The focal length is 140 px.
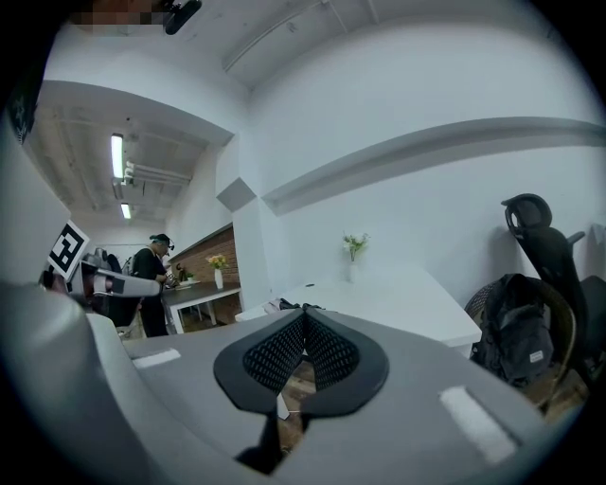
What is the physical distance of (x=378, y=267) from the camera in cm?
78.8

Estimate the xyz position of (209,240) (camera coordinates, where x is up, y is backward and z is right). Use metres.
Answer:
(-0.012, -2.016, -1.498)

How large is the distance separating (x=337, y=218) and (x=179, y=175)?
3353 millimetres

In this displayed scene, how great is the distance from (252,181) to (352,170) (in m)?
0.762

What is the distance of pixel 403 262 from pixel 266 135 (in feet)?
4.666

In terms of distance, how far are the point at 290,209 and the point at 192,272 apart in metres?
2.862

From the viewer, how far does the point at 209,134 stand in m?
1.004

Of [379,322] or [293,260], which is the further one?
[293,260]

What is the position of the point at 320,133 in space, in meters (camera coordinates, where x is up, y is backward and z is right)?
(0.693, -0.803, 0.104)

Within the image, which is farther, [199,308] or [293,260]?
[199,308]

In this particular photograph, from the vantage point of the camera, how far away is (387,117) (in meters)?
0.582

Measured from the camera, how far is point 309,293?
2.522 feet

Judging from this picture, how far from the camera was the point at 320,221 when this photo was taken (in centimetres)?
99.0

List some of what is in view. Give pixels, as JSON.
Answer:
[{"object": "person", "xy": [148, 261]}]

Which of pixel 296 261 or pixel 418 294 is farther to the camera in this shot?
pixel 296 261

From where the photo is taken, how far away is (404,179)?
694mm

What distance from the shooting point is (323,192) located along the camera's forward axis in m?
0.976

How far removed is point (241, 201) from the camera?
1157 millimetres
